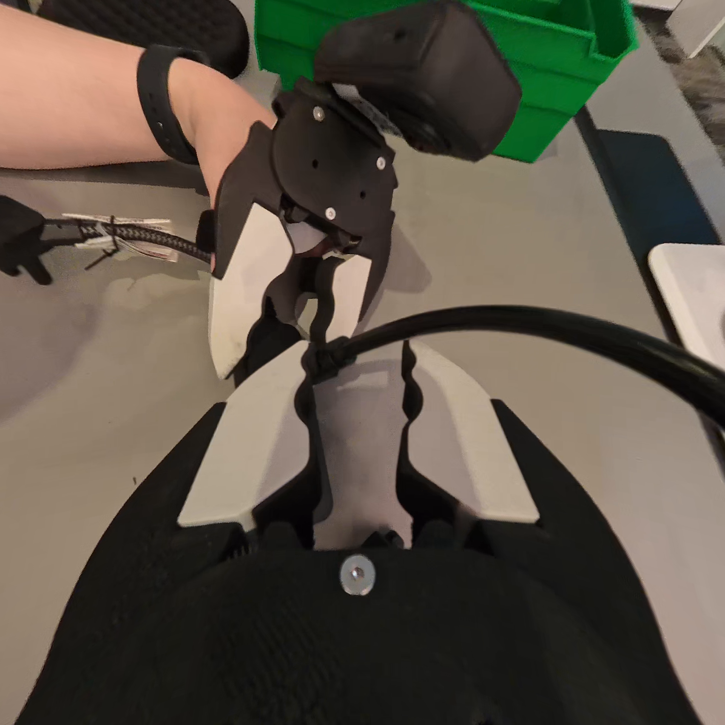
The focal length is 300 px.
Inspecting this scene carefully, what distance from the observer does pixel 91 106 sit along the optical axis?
0.197m

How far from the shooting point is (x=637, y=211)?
32.0cm

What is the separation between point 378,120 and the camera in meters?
0.141

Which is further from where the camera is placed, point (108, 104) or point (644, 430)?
point (644, 430)

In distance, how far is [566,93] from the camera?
0.844 feet

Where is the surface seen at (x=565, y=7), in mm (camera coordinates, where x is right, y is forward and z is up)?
(214, 321, 375)

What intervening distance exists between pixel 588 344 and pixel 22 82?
13.21 inches

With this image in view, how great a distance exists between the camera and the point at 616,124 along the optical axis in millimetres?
366

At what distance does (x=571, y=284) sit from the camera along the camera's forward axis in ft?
0.907

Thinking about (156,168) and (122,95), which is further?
(156,168)

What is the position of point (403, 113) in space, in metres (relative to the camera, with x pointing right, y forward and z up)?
(0.015, 0.110, 0.090)

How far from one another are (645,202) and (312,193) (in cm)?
38.1

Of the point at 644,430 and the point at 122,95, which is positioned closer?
the point at 122,95

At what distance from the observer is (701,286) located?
0.952ft

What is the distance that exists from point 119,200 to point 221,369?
19.6 cm

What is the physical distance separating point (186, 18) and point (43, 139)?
0.211 m

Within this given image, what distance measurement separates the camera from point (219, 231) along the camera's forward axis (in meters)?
0.140
